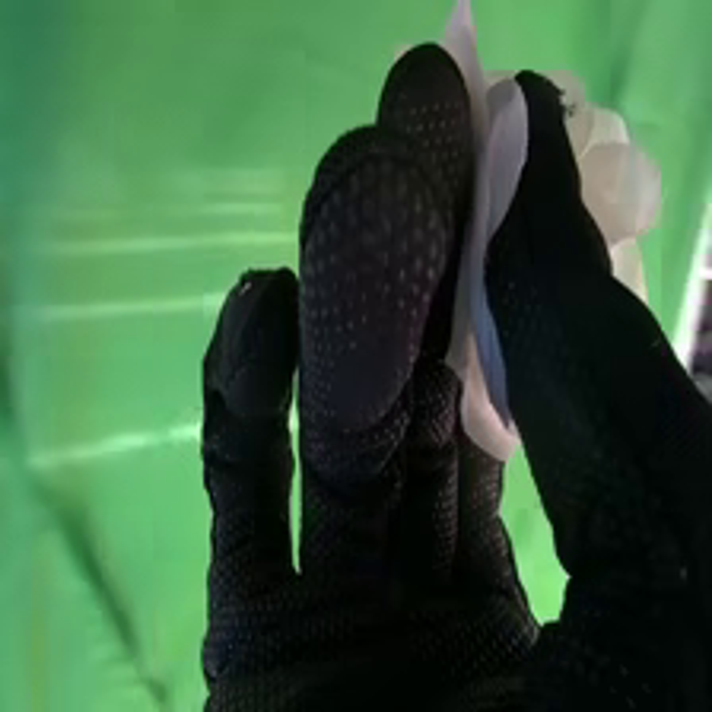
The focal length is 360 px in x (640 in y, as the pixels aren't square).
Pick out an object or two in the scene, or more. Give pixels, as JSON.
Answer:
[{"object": "white flower", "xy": [621, 182]}]

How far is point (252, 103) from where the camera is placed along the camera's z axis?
305 mm
